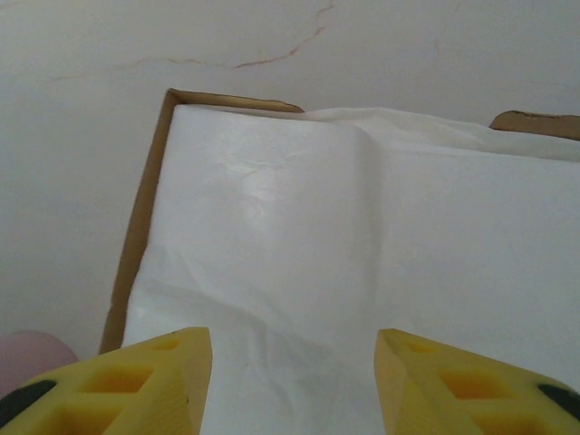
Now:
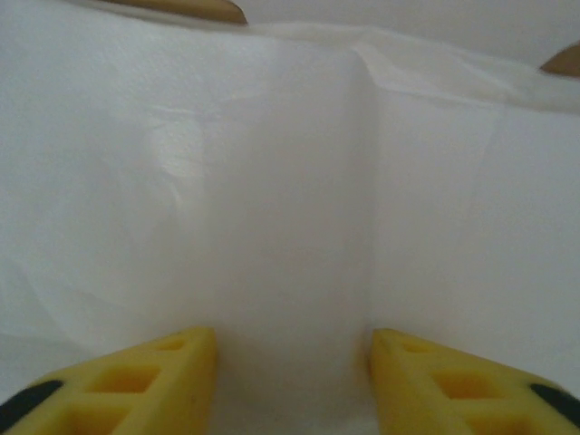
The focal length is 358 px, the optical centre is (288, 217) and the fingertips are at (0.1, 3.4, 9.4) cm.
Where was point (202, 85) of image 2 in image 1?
[276, 148]
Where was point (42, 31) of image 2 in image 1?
[194, 124]
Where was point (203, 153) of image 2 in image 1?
[276, 186]
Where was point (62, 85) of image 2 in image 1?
[203, 151]
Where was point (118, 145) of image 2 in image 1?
[230, 183]
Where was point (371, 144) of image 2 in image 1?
[374, 179]
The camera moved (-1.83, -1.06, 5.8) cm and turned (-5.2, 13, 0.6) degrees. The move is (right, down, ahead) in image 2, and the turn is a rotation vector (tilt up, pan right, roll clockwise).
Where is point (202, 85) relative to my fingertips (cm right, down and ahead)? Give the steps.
Same point in image 1: (276, 148)
Lens distortion: small
With the camera's turn undone = (276, 148) rotated by (5.2, -13, -0.6) degrees = (190, 111)
Shift in y = 111 - 85 = 26 px
Pixels from centre = 111 - 217 = -106 px
Depth = (focal length * move down - pixels from centre * move ahead) / shift = (358 * (-1.06) - (-106) * 5.8) / 26 = (-379.48 - (-614.8)) / 26 = 235.32 / 26 = 9.1 cm
Right of the camera = (x - centre x) * depth / focal length = (202 - 288) * 9.1 / 358 = -2.2 cm
Down from the camera = (y - centre y) * depth / focal length = (85 - 217) * 9.1 / 358 = -3.4 cm
From the fingertips = (right, down, depth) - fingertips = (-2.2, -3.4, 9.1) - (0.1, 3.4, 9.4) = (-2.3, -6.8, -0.3) cm
Between the fingers? no
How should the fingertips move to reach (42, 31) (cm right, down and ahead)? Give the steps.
Same point in image 1: (194, 124)
Lens distortion: small
With the camera's turn undone = (194, 124) rotated by (5.2, -13, -0.6) degrees = (94, 79)
Shift in x = 94 - 42 = 52 px
Pixels from centre = 94 - 288 = -194 px
Depth = (focal length * move right - pixels from centre * move ahead) / shift = (358 * (-1.83) - (-194) * 5.8) / 52 = (-655.14 - (-1125.2)) / 52 = 470.06 / 52 = 9.0 cm
Right of the camera = (x - centre x) * depth / focal length = (42 - 288) * 9.0 / 358 = -6.2 cm
Down from the camera = (y - centre y) * depth / focal length = (31 - 217) * 9.0 / 358 = -4.7 cm
From the fingertips = (right, down, depth) - fingertips = (-6.2, -4.7, 9.0) - (0.1, 3.4, 9.4) = (-6.3, -8.1, -0.4) cm
Between the fingers? no
